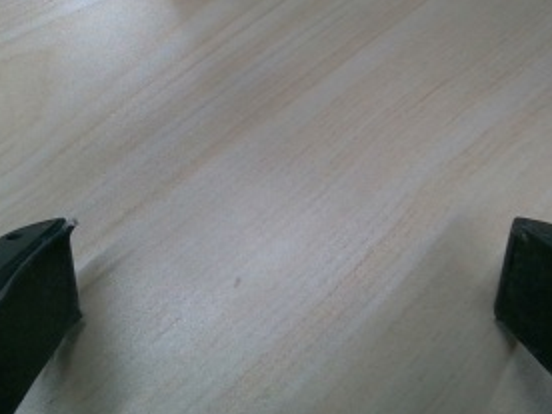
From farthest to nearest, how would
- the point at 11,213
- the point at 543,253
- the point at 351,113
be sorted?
1. the point at 351,113
2. the point at 11,213
3. the point at 543,253

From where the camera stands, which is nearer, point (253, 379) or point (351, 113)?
point (253, 379)

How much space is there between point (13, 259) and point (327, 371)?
66mm

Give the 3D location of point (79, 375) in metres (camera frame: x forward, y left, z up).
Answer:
(0.090, 0.042, -0.036)

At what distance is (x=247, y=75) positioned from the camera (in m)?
0.130

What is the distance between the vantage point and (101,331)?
94 millimetres

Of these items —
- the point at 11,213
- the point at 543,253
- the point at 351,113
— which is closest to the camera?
the point at 543,253

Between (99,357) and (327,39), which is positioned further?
(327,39)

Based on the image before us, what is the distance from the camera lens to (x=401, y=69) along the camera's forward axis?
134mm

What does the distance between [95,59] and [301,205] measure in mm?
78

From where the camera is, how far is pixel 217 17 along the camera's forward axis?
139 mm

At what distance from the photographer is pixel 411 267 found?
0.349 feet

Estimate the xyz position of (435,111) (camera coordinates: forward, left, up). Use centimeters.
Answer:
(12.8, -4.5, 2.8)

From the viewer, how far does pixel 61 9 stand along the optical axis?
137mm

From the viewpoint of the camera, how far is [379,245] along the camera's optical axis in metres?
0.108

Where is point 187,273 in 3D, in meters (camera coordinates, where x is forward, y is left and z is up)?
(0.101, 0.021, -0.016)

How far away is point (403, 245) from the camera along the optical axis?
0.357ft

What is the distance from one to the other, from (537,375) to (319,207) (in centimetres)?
6.0

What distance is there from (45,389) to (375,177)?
0.093 m

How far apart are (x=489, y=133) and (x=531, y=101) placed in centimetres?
1.9

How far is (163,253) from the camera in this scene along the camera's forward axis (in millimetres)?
103

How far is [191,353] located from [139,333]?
13 mm

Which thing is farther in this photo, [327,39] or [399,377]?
[327,39]
